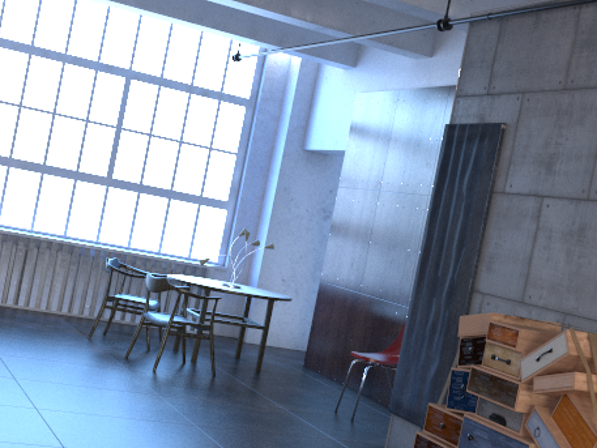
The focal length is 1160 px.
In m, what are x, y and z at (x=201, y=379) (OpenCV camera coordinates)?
(-0.87, 1.42, 10.68)

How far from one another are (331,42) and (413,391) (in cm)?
401

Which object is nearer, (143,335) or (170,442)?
(170,442)

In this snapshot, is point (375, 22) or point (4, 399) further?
point (375, 22)

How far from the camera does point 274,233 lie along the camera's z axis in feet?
47.7

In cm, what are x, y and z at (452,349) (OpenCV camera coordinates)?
(107, 87, 795)

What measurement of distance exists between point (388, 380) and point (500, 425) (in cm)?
516

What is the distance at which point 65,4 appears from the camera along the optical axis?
14.0 meters

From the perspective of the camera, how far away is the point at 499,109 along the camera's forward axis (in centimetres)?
803

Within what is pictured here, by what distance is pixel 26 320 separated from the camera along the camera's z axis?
12.7 m

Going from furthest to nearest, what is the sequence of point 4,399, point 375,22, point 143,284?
point 143,284 > point 375,22 > point 4,399

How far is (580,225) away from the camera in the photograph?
684 centimetres

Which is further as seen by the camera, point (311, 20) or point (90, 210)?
point (90, 210)

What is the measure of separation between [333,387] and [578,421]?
6513 millimetres

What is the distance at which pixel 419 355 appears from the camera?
8368mm

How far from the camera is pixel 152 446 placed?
7.40 metres

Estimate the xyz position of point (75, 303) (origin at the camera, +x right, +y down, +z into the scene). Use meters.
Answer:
(-2.59, 0.94, 13.92)

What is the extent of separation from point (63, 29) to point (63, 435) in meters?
7.75

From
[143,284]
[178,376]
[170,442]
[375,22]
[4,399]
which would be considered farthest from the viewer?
[143,284]

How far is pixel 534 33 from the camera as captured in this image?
7.77m

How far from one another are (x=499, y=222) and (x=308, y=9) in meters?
4.16

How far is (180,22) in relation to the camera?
509 inches

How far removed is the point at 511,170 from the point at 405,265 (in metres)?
3.62
